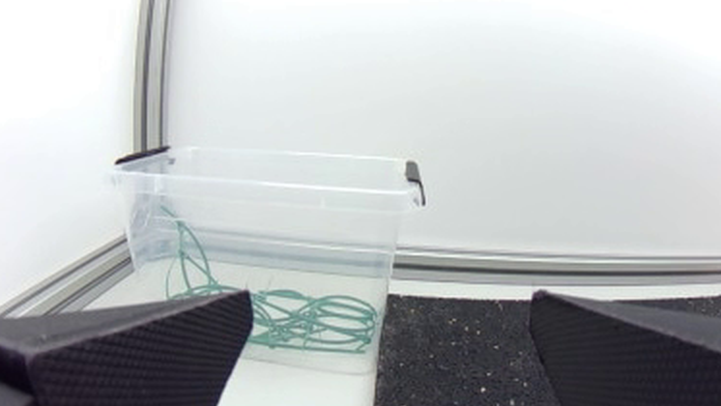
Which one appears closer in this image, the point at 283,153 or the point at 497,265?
the point at 283,153

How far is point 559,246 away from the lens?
24.63 inches

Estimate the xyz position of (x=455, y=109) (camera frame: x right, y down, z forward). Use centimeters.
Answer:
(13.3, -13.2, 59.8)

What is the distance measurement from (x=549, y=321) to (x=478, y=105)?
0.556 metres

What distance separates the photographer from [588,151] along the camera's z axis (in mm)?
589

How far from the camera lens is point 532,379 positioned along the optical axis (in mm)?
349

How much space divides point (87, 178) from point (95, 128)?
6.7 cm

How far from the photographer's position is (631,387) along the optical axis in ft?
0.164

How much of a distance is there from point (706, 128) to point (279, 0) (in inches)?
28.22

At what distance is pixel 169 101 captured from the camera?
2.085 feet

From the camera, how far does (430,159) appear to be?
61.7 centimetres

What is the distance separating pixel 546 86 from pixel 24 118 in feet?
2.198

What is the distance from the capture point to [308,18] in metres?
0.588

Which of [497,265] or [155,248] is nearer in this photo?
[155,248]

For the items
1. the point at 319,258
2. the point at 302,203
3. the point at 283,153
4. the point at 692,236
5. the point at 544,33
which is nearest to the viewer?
the point at 302,203

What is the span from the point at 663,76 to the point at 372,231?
1.824 feet

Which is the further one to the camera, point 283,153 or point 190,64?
point 190,64

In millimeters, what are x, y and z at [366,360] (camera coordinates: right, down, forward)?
(4, 144, 383)

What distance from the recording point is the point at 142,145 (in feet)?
1.977

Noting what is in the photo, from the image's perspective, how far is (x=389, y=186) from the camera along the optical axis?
0.486 m

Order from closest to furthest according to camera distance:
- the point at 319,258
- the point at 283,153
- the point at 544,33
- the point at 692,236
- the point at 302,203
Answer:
1. the point at 302,203
2. the point at 319,258
3. the point at 283,153
4. the point at 544,33
5. the point at 692,236

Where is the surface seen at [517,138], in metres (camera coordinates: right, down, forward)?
(0.224, -0.093, 0.597)

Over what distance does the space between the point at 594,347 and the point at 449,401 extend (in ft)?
0.993
